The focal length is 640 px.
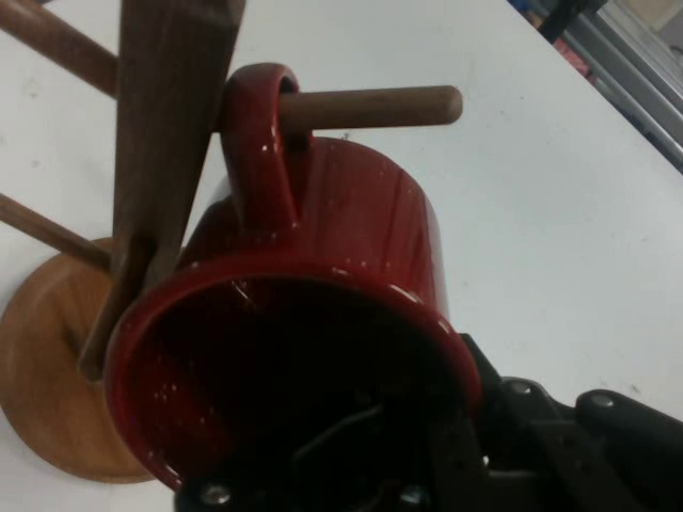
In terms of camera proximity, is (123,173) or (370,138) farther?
(370,138)

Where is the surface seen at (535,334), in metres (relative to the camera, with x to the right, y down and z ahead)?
(0.150, 0.061, 0.503)

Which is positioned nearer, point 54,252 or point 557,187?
point 54,252

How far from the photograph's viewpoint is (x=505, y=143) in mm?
577

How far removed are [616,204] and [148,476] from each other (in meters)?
0.454

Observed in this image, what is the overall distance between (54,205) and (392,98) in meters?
0.341

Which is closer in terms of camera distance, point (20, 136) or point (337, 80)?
point (20, 136)

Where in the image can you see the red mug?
[352, 224]

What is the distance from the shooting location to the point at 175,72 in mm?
141

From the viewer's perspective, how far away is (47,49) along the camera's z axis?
0.485 feet

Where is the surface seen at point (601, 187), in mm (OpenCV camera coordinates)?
(236, -62, 592)

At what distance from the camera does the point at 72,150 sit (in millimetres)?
443

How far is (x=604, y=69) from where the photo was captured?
835 mm

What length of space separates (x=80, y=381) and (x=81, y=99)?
0.206 metres

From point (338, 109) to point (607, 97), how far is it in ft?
2.655

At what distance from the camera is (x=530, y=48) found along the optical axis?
0.640 meters

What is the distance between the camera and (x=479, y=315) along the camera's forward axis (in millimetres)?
494

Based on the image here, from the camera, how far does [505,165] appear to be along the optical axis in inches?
22.28
